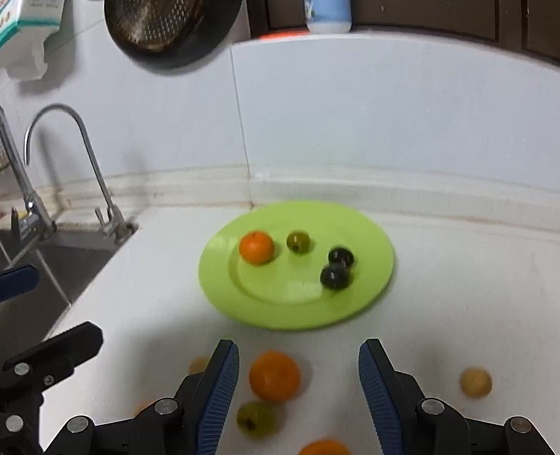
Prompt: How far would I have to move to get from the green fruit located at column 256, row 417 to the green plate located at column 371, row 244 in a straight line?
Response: ~231 mm

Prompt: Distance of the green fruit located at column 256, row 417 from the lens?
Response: ~189 mm

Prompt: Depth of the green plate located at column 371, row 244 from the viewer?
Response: ~349 mm

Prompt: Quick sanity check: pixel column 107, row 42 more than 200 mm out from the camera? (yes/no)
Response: yes

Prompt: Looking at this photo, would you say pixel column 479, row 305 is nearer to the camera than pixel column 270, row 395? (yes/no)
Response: no

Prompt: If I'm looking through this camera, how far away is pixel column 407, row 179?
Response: ~407 mm

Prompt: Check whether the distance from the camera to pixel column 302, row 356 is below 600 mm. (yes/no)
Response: yes

